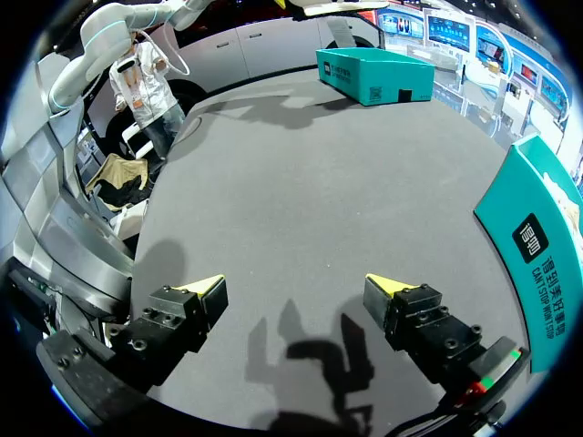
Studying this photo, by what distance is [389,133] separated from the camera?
374mm

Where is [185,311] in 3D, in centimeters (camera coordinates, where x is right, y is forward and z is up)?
(-4.7, 6.4, -4.3)

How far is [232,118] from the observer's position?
0.559 metres

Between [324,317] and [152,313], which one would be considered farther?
[324,317]

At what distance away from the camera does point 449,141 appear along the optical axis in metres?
0.332

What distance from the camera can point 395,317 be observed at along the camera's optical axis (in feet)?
0.231

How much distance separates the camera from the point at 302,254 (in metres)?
0.242

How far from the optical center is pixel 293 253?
24.5cm

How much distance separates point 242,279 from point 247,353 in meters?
0.098

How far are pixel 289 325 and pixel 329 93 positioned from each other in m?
0.657

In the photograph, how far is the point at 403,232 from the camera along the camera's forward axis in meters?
0.232

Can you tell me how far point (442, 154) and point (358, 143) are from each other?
0.191 meters

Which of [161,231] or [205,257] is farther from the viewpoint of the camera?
[161,231]

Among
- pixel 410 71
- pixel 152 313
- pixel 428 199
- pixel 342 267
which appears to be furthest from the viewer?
pixel 410 71

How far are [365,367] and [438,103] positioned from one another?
29.96 inches

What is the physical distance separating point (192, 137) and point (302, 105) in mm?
369

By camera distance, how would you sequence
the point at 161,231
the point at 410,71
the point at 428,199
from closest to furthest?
the point at 428,199 → the point at 161,231 → the point at 410,71

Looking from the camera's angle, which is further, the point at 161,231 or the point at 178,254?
the point at 161,231

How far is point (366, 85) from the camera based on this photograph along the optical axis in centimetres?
41.9

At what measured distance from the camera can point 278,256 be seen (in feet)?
0.805

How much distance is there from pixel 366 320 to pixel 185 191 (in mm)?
402

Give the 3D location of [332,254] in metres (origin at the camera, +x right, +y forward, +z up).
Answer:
(0.046, 0.234, -0.056)

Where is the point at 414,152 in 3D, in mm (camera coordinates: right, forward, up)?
(241, 324, 115)
